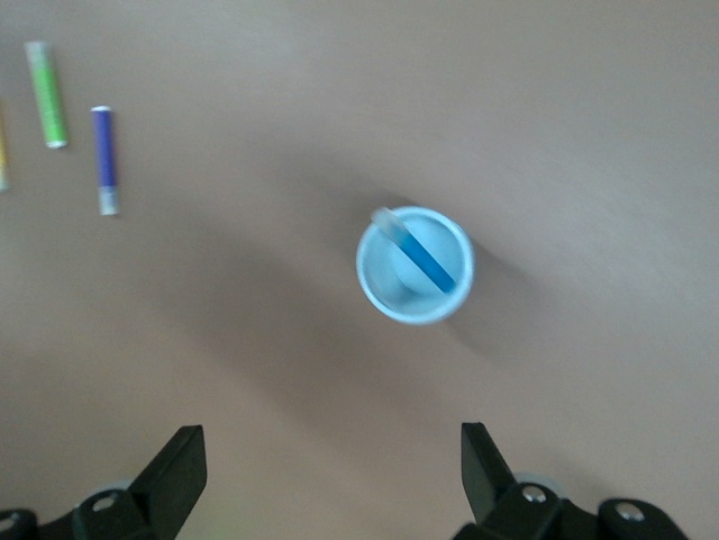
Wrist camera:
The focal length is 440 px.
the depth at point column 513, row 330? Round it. 41 centimetres.
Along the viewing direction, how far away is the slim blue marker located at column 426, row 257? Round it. 37 centimetres.
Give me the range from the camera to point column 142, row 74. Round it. 52 centimetres.
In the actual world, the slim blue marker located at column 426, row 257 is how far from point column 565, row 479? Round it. 25 centimetres.
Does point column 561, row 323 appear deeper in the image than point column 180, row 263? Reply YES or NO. NO.
